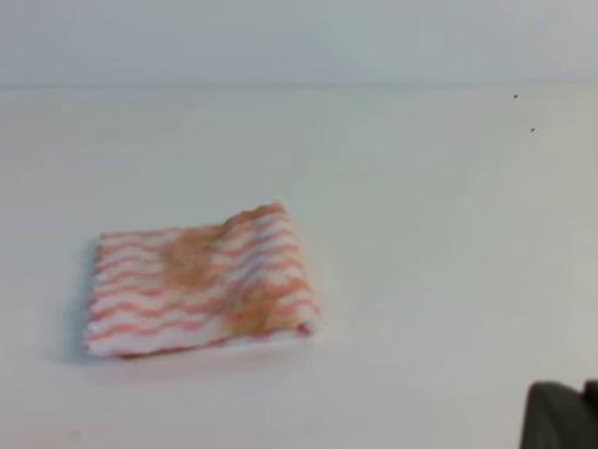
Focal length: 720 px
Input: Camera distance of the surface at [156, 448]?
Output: 28.9 centimeters
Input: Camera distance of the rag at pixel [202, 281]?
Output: 36.5 centimeters
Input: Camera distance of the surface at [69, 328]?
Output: 33.8 centimeters
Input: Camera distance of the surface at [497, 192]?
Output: 47.0 centimeters
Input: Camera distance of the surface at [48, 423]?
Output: 29.3 centimeters
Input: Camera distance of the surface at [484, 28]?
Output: 59.9 centimeters
